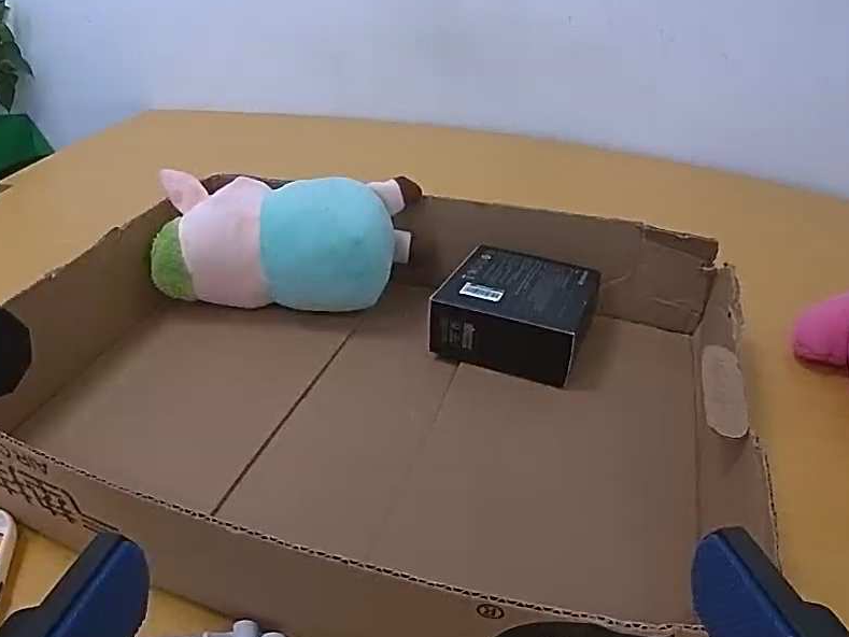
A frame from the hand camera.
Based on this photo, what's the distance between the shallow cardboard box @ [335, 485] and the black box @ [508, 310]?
159 mm
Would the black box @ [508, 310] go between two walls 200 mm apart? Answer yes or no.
yes
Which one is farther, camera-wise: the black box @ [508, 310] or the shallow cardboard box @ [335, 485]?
the black box
